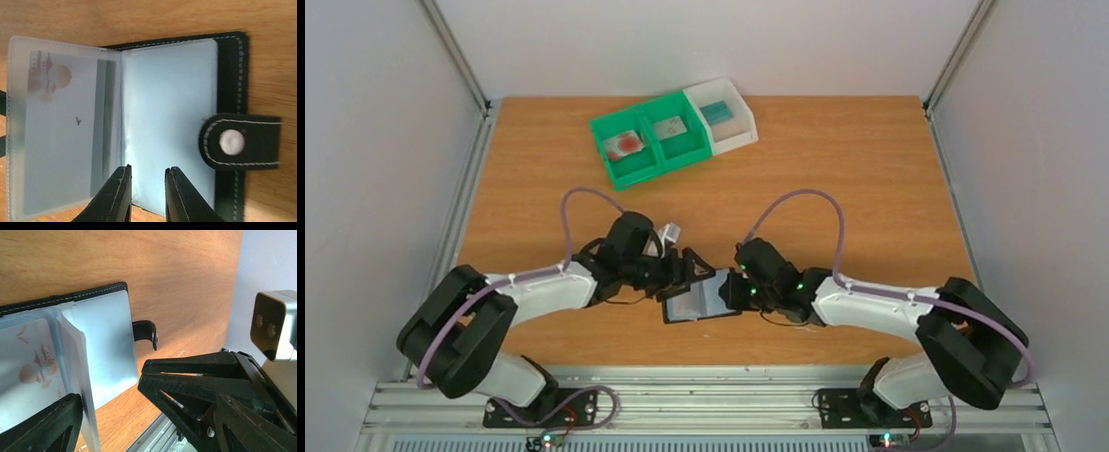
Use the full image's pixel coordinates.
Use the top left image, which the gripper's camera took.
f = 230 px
**Less than 0.29 metres from the camera: is that where pixel (67,1) is?**
Yep.

**How far away does the open holder near (227,69) sit from the point where this was shot?**
About 0.110 metres.

**the depth at pixel (122,171)?**
About 0.089 metres.

**So how far away from us is the card near (59,135) in this picture?**
About 0.113 metres.

